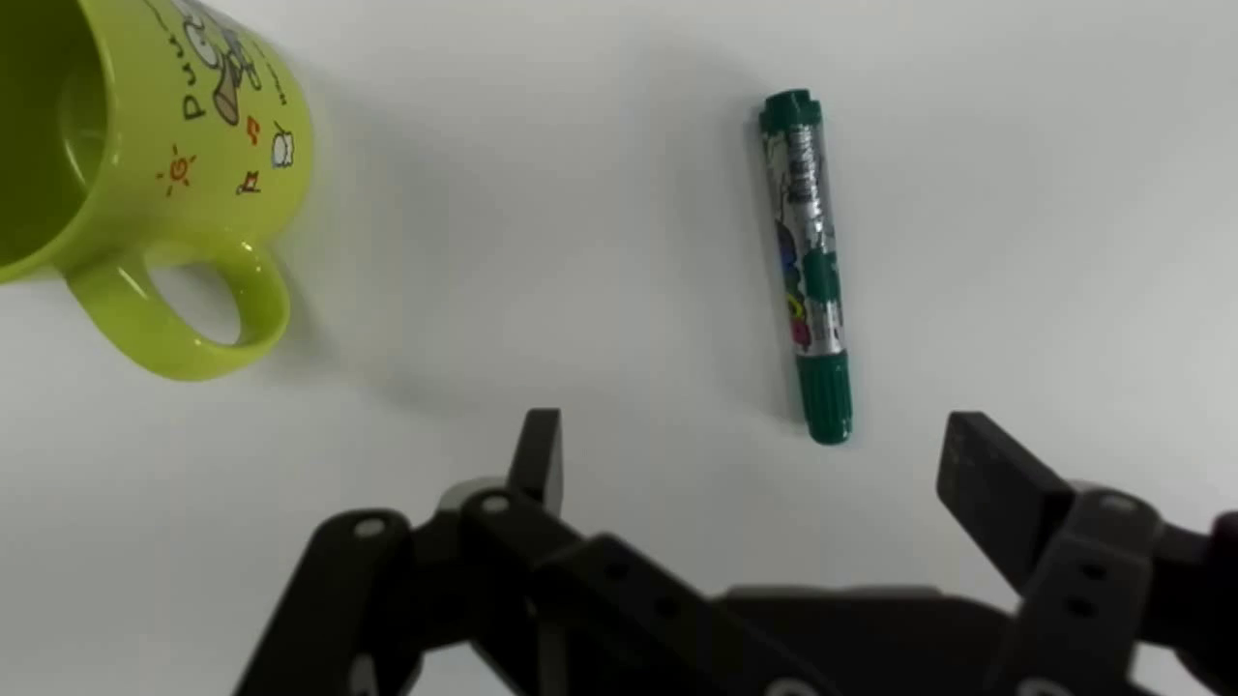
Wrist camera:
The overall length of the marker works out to 4.7 inches.
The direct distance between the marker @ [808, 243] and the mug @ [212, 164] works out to 6.8 inches.
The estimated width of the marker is 0.7 inches.
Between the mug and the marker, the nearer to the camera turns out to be the mug.
